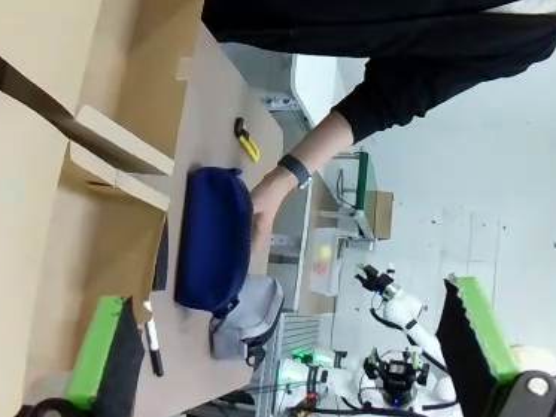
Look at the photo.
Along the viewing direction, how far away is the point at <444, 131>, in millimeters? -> 4096 mm.
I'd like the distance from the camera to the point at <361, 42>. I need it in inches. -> 32.5 in.
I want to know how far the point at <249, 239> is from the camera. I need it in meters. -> 0.821 m.
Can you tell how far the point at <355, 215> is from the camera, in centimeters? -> 236.6 cm.
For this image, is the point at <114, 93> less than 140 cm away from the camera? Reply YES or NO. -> YES.
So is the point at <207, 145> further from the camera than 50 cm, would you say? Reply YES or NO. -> YES.
